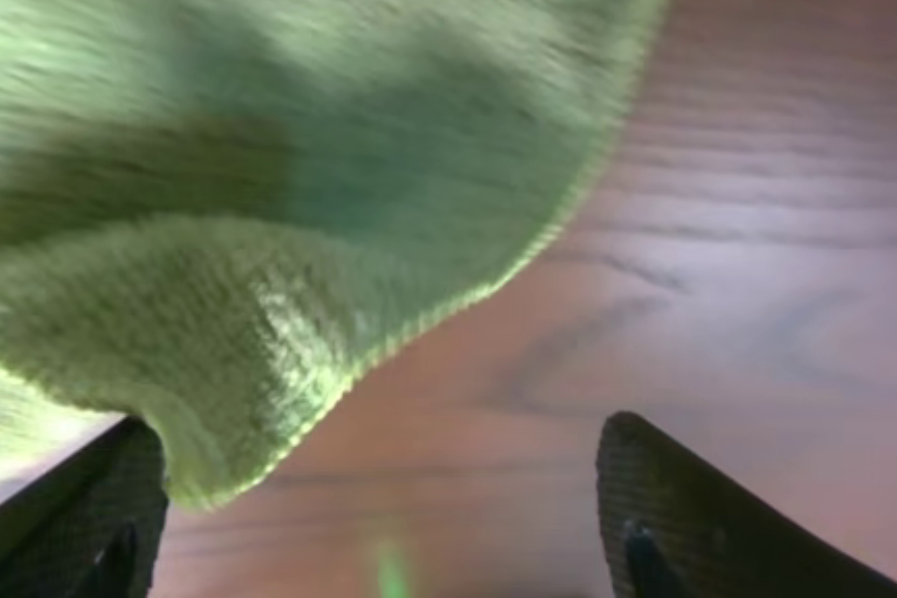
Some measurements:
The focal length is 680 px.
the cloth at [167, 106] ahead of fingertips along the approach axis ... 46 millimetres
lateral gap from the gripper to the cloth at [167, 106] ... 37 millimetres to the left
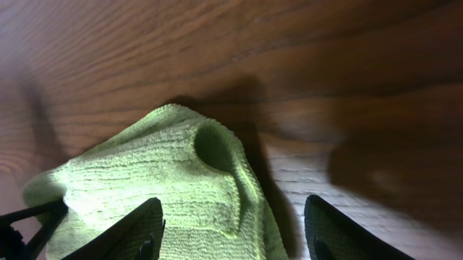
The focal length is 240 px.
the cloth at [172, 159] ahead of fingertips along the approach axis ... 39 millimetres
lateral gap from the gripper to the cloth ... 32 millimetres to the left
